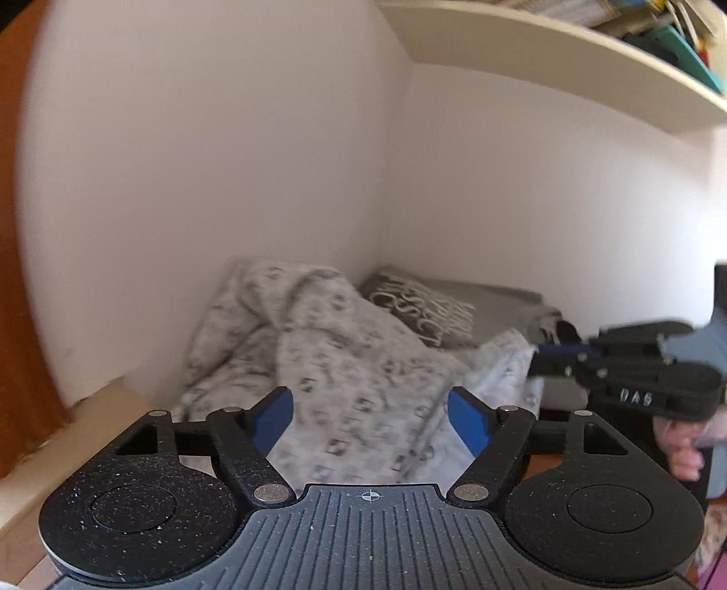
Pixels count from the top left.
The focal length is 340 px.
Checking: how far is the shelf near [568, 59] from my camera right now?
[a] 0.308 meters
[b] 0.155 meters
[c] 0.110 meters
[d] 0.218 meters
a
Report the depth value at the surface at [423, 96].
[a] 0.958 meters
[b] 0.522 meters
b
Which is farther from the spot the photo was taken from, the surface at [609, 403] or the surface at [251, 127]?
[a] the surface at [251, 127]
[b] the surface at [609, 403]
a
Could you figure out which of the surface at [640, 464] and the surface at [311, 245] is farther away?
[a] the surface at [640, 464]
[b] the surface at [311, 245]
b
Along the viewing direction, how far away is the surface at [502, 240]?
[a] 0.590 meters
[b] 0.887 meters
a
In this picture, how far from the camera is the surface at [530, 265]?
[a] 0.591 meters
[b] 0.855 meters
a
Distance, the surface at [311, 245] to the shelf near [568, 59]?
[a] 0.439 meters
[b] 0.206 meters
a
